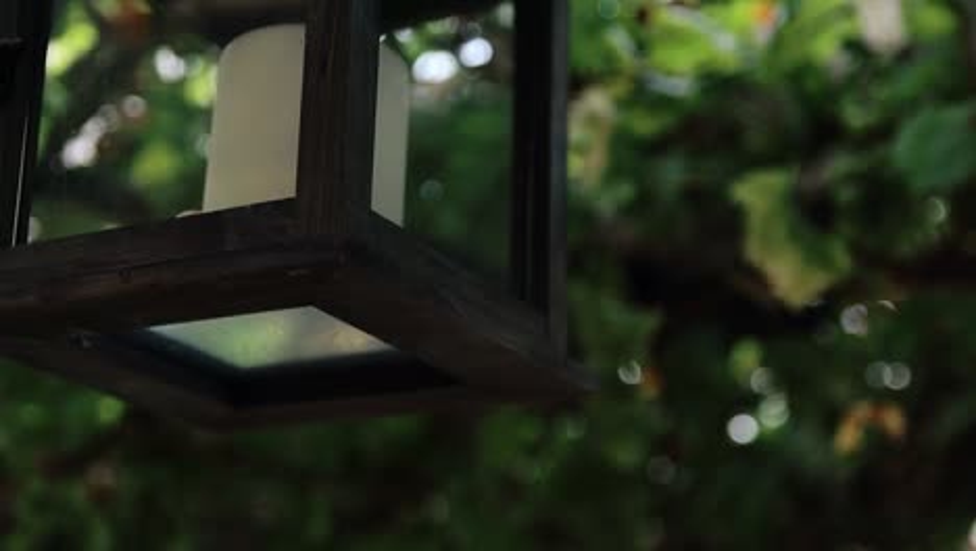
### In this image, which is closer: the surface at (x=576, y=456) or the green leaf at (x=787, y=241)?
Options: the green leaf at (x=787, y=241) | the surface at (x=576, y=456)
the green leaf at (x=787, y=241)

### In this image, which is closer: the surface at (x=674, y=122) or the surface at (x=155, y=26)?
Options: the surface at (x=155, y=26) | the surface at (x=674, y=122)
the surface at (x=155, y=26)

### How far back from the lens is the surface at (x=641, y=99)?
Options: 1.33 meters | 5.31 meters | 2.66 meters | 10.60 meters
1.33 meters

### What's the length of the vector from the green leaf at (x=787, y=241) to the surface at (x=576, y=456)?
Options: 0.14 meters | 0.30 meters
0.30 meters

### How far is the surface at (x=641, y=99) away from the surface at (x=674, y=122)?
Options: 0.05 meters | 0.10 meters
0.05 meters

